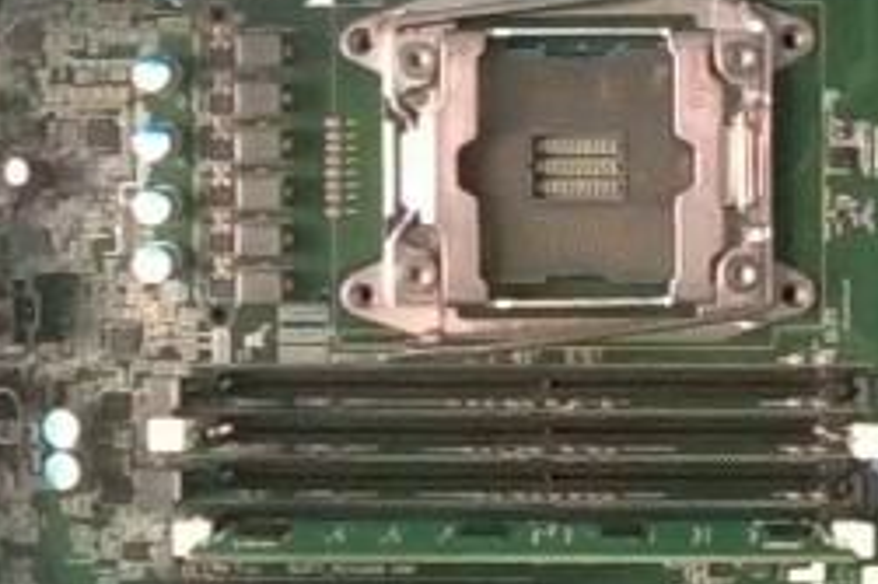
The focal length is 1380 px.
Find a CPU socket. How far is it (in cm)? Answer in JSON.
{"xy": [582, 134], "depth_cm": 30.2}
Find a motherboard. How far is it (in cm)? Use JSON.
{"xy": [498, 201], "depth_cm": 30.2}
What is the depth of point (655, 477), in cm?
30.1
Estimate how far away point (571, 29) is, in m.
0.30
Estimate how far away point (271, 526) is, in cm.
29.6
